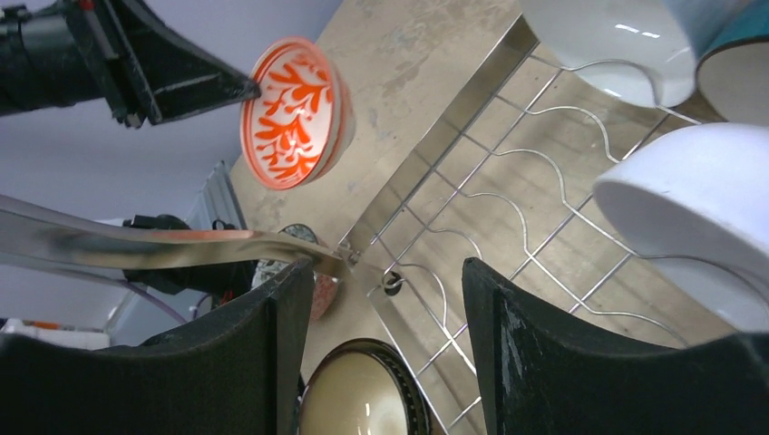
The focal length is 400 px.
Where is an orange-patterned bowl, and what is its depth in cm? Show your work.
Pixel: (292, 127)
Opposite edges: (270, 188), (315, 46)
Size in pixels = √((315 - 270)² + (188 - 46)²) = 149 px
True size ≈ 11.1 cm
Depth = focal length × true size / size in pixels = 400 × 11.1 / 149 = 29.8 cm
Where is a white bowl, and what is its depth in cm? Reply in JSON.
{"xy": [682, 198], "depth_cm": 12.5}
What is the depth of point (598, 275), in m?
0.263
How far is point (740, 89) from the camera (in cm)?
16.5
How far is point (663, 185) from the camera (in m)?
0.132
